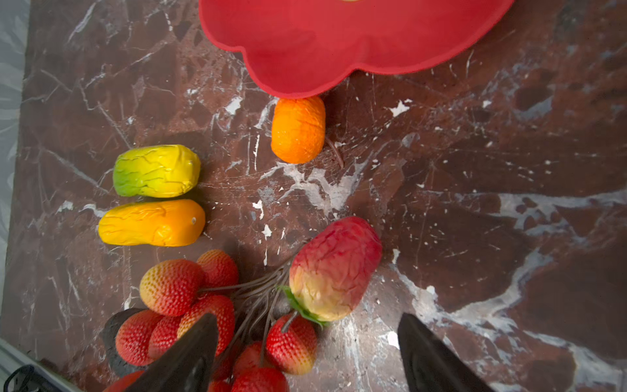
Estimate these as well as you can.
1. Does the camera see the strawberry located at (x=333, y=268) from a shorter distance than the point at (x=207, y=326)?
no
